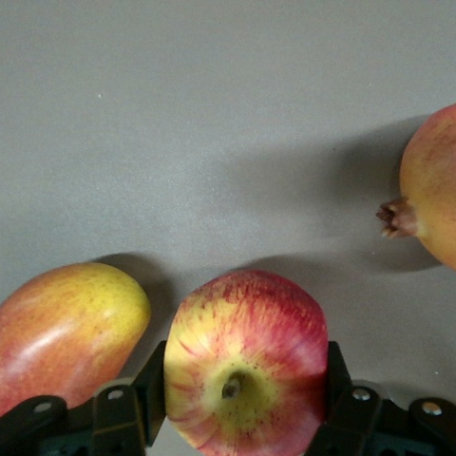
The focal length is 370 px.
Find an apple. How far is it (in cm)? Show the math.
Location: (245, 351)
Endpoints: (164, 362), (326, 362)
Size in the image = 326 − 164 = 162 px
True size ≈ 5.8 cm
Depth = focal length × true size ÷ size in the image = 370 × 5.8 ÷ 162 = 13.2 cm
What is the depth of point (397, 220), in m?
0.144
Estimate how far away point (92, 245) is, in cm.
19.8
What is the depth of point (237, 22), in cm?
18.1
